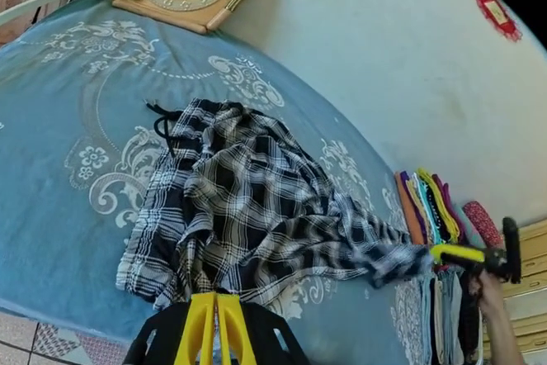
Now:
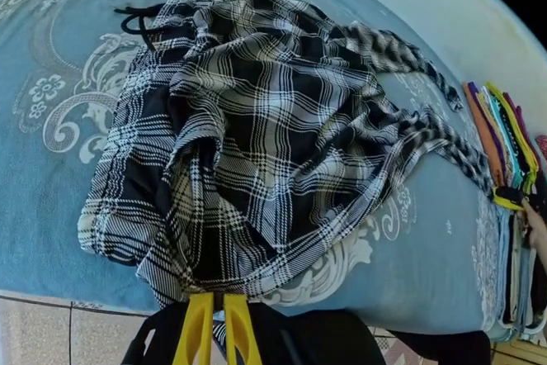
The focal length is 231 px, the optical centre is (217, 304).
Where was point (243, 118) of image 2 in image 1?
[220, 217]
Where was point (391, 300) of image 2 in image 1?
[318, 345]
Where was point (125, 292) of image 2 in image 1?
[134, 324]
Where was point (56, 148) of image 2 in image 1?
[99, 209]
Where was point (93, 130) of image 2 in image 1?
[127, 205]
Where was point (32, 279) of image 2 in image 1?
[61, 300]
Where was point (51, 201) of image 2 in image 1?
[91, 247]
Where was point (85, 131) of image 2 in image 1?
[121, 204]
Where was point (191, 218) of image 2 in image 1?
[191, 275]
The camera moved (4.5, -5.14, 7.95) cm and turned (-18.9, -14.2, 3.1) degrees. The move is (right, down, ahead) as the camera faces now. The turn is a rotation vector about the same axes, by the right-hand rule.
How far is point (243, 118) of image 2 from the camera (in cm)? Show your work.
In image 1: (220, 217)
Lens distortion: too large to triangulate
Depth ≈ 16.5 cm
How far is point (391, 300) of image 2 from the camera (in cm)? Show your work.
In image 1: (318, 345)
Lens distortion: too large to triangulate
Depth ≈ 23.6 cm
